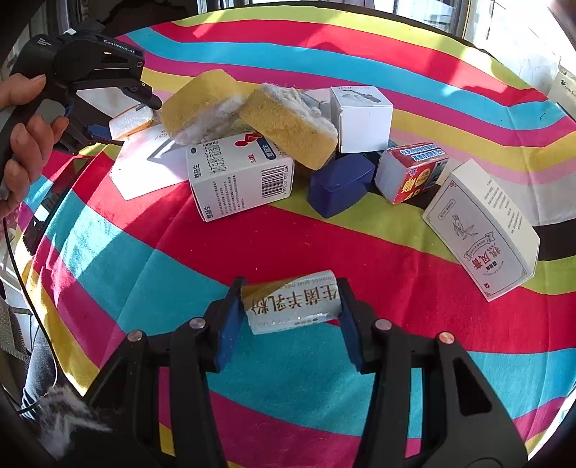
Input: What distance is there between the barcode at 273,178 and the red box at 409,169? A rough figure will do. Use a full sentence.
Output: The distance from the barcode at 273,178 to the red box at 409,169 is 94 millimetres.
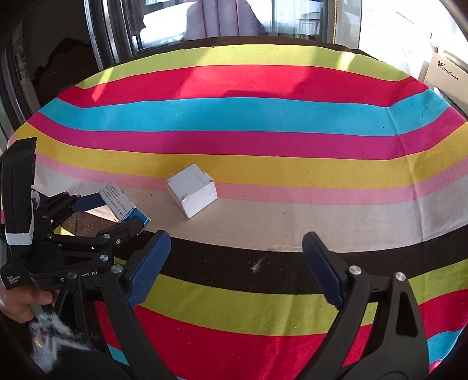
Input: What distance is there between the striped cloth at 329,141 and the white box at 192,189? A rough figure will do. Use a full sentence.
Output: The distance from the striped cloth at 329,141 to the white box at 192,189 is 199 millimetres.
